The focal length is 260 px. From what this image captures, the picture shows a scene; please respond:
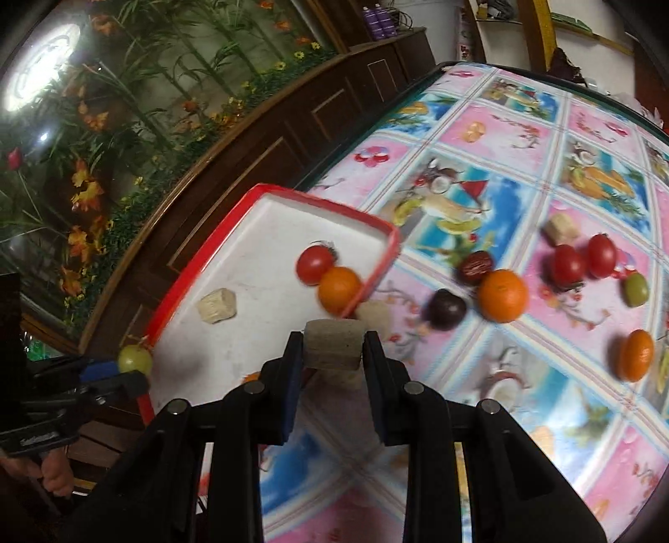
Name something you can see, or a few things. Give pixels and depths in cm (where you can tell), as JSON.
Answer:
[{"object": "reddish-brown fruit", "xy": [477, 267], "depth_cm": 15.4}, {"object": "dark plum-like fruit", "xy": [446, 309], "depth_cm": 14.8}, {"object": "beige chunk", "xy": [332, 344], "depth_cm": 11.0}, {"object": "small green grape", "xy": [637, 289]}]

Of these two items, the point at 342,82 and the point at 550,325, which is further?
the point at 342,82

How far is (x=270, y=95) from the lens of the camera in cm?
80.7

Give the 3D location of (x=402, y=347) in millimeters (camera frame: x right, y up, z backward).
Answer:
(49, -50, -167)

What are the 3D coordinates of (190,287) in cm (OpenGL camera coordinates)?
(-16.9, -1.5, -27.5)

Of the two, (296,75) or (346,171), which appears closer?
(346,171)

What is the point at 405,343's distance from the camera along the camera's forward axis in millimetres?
168

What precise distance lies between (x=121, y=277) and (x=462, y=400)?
964 millimetres

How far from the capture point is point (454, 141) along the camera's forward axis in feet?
0.788

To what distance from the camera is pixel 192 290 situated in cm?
27.8

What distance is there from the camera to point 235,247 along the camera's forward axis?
0.291 m

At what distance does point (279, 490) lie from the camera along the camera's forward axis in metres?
0.140

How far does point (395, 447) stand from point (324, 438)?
5.1 centimetres

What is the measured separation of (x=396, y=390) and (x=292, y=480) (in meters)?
0.139

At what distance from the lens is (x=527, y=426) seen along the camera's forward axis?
101 millimetres

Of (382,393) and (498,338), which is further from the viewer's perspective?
(498,338)

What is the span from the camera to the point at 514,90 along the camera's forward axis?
247mm

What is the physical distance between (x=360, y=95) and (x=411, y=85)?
0.852m
